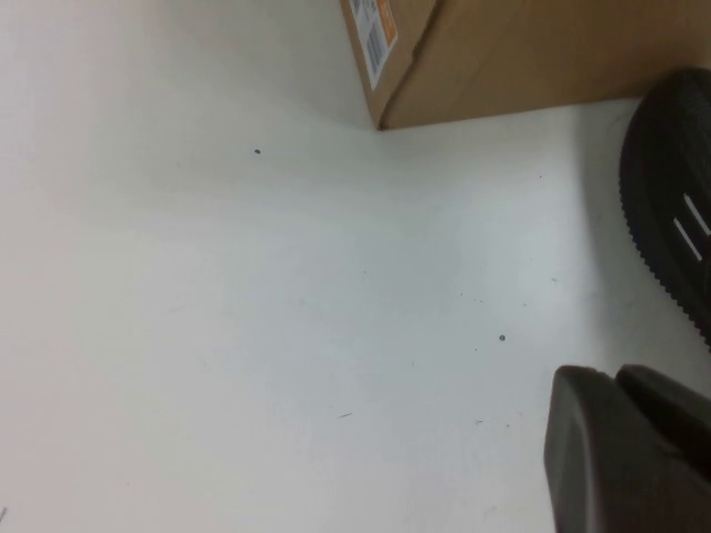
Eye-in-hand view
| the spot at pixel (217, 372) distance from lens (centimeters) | 32.8 |
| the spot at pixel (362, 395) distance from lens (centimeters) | 33.6 |
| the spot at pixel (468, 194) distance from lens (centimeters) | 37.3 |
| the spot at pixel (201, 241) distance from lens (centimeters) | 34.3 |
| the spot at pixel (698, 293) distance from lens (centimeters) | 35.8 |
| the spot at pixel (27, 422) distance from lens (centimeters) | 30.9 |
